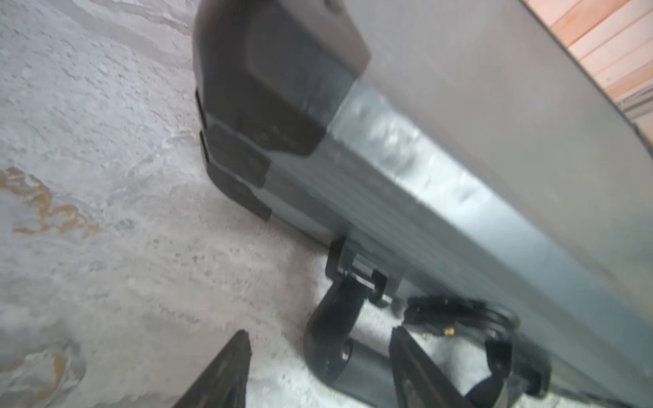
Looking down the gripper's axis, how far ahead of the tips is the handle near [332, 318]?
roughly 15 millimeters
